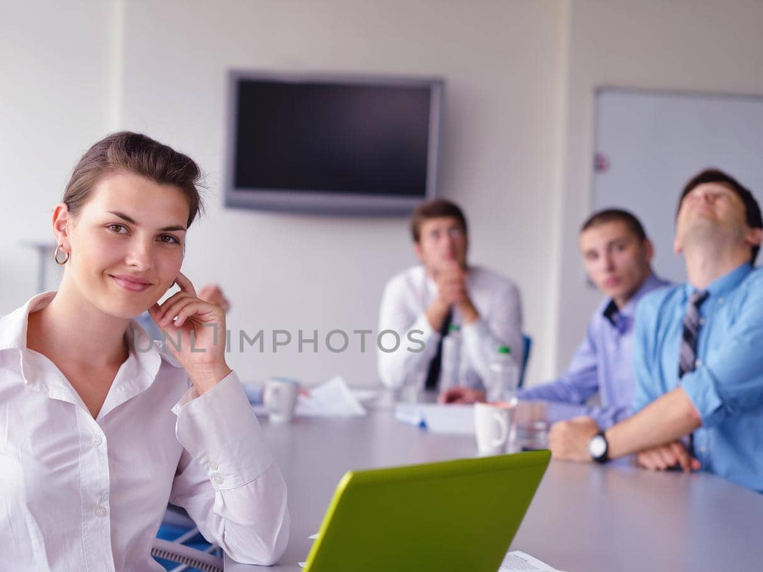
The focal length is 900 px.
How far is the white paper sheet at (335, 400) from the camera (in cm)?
270.7
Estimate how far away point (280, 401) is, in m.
2.457
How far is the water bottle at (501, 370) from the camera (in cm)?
272.7
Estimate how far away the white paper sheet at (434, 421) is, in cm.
249.4
